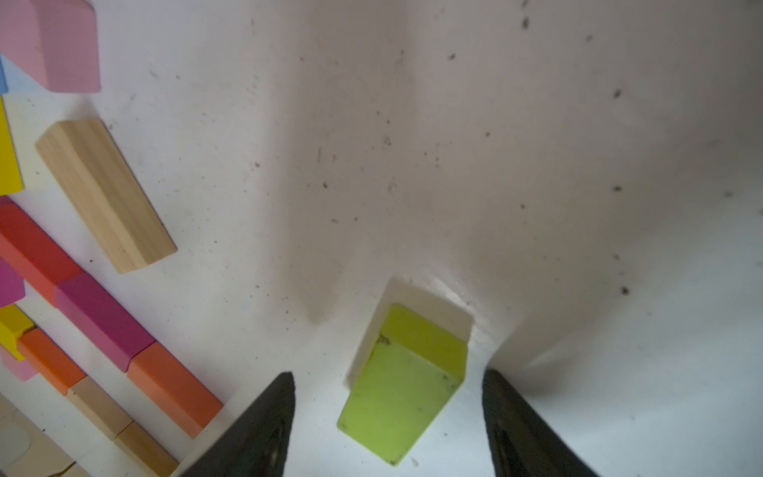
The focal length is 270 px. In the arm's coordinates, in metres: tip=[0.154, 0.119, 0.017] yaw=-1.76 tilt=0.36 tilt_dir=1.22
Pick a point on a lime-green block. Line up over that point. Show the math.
Lime-green block: at (402, 388)
Where the gripper would land: (387, 386)
Error right in the picture: about 0.006 m
Error up in the picture: about 0.002 m
Picture right, in the arm's axes = (cos(yaw), sin(yaw)) = (cos(-1.76), sin(-1.76)) = (-0.188, -0.982)
Picture up, in the arm's axes = (-sin(yaw), cos(yaw)) = (0.982, -0.188)
Move = error right * picture right + error up * picture up = 0.006 * (-0.188, -0.982) + 0.002 * (0.982, -0.188) = (0.001, -0.006) m
New position = tip + move = (0.154, 0.119) + (0.001, -0.006) = (0.155, 0.113) m
Length of the move = sqrt(0.001^2 + (-0.006)^2) = 0.006 m
Lined up before the move (within 0.02 m)? 0.006 < 0.02, so yes
